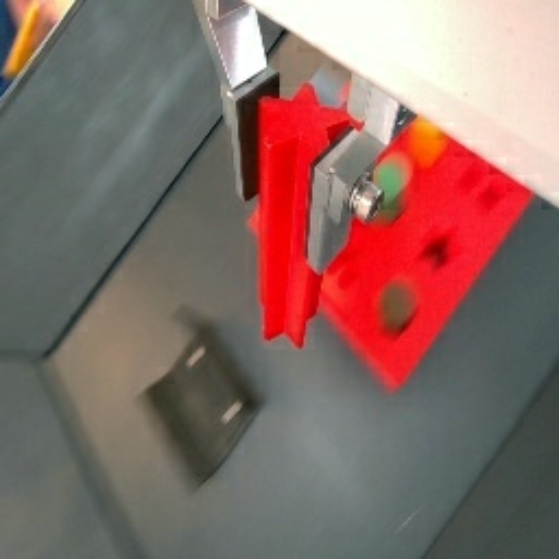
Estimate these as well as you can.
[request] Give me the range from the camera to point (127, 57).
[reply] I'd say 0.480 m.
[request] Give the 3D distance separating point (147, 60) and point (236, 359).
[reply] It comes to 0.346 m.
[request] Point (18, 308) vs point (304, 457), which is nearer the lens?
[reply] Point (304, 457), by the look of it.
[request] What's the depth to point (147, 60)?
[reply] Around 0.488 m.
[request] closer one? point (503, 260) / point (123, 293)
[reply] Point (503, 260).
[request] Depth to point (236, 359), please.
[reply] That's 0.456 m.
